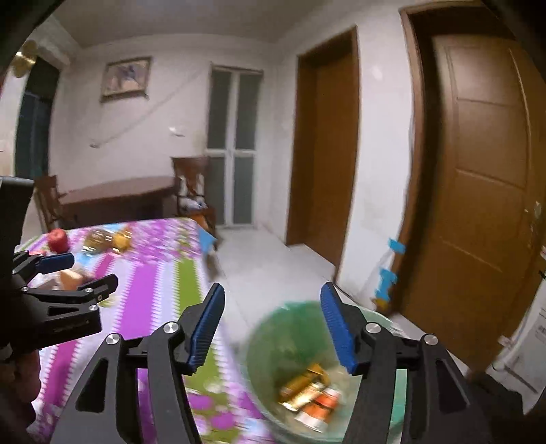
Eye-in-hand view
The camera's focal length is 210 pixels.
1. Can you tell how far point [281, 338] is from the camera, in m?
0.33 m
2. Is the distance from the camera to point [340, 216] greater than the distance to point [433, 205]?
Yes
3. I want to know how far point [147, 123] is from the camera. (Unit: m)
1.84 m
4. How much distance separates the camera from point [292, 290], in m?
1.61 m
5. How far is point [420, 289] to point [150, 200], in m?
1.91 m
